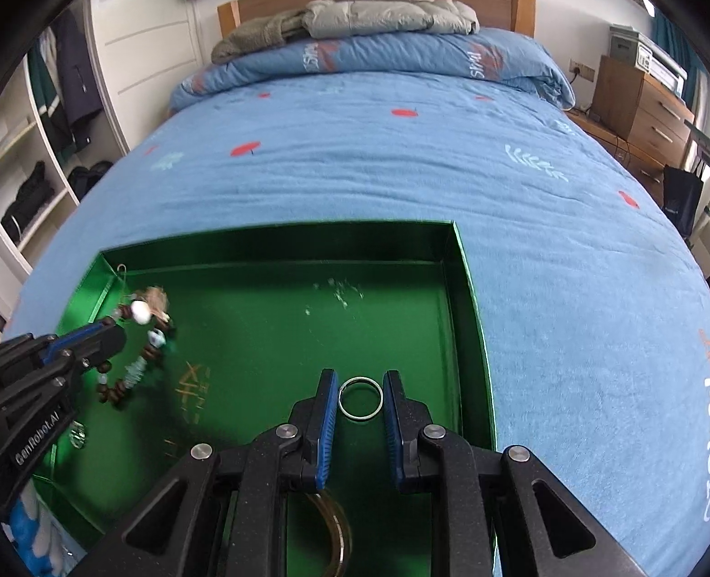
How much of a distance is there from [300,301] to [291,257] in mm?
33

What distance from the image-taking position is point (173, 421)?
0.390 ft

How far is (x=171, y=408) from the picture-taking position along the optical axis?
0.406 ft

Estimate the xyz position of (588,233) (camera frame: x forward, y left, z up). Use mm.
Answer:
(199, -226, 58)

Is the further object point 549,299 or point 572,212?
point 572,212

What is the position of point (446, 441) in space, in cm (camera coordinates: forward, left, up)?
(6.7, -2.6, -4.3)

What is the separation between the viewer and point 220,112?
53.6 cm

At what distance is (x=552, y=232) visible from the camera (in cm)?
19.9

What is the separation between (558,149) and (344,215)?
40.7 centimetres

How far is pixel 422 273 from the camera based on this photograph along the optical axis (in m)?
0.17

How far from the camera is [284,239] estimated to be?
16.7 cm

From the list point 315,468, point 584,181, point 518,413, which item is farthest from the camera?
point 584,181

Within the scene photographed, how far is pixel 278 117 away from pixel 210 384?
1.511ft

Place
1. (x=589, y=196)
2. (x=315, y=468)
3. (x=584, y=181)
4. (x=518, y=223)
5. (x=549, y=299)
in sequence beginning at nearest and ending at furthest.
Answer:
(x=315, y=468), (x=549, y=299), (x=518, y=223), (x=589, y=196), (x=584, y=181)

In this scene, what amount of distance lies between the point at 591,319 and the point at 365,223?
16.7 cm

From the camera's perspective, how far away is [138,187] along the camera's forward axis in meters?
0.33

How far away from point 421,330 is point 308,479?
102mm

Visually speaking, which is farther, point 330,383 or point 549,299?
point 549,299

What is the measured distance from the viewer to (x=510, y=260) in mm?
178

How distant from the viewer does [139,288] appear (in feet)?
0.60

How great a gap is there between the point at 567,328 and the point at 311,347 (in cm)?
15.9

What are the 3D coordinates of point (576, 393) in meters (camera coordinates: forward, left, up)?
(0.114, -0.126, -0.057)
